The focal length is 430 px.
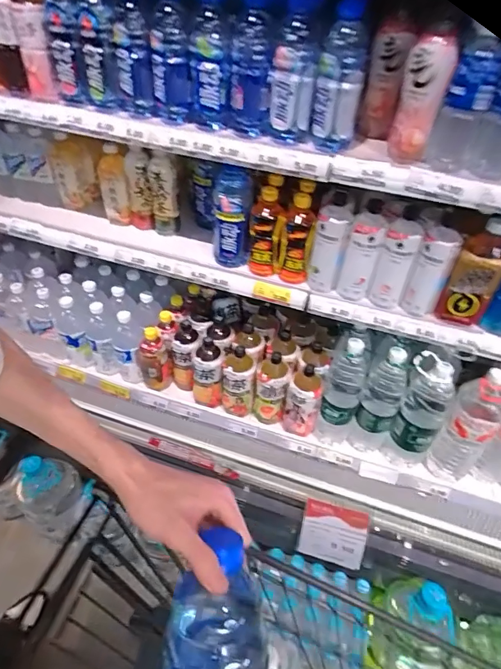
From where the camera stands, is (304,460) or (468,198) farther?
(304,460)

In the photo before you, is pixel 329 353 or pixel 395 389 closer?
pixel 395 389

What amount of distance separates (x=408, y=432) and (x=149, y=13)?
957 millimetres

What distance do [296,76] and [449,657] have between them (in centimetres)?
115.5

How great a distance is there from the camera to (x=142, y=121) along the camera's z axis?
2.593ft

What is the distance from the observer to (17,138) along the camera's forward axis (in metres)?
1.02

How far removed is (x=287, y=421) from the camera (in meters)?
1.10

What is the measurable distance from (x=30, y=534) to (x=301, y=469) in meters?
0.98

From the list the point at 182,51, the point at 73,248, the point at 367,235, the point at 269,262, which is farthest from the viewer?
the point at 73,248

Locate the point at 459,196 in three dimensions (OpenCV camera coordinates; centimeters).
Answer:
(34.3, -22.6, 69.7)

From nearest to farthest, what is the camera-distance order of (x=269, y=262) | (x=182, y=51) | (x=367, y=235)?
(x=182, y=51), (x=367, y=235), (x=269, y=262)

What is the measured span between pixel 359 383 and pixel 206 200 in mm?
568

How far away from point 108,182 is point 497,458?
1.11m

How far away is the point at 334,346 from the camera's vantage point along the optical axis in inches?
45.07

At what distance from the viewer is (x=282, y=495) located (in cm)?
103.6

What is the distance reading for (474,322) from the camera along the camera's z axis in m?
0.88

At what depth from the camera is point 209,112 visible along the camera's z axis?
762 millimetres

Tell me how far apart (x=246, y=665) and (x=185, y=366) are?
81.5cm

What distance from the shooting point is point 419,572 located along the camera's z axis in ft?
3.24

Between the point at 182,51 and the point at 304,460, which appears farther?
the point at 304,460

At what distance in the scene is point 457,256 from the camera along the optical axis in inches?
31.15

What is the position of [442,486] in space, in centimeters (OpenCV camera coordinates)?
(46.1, 36.4, 102.0)

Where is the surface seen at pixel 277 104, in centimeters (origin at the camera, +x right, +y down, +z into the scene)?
(4.4, -38.1, 70.4)
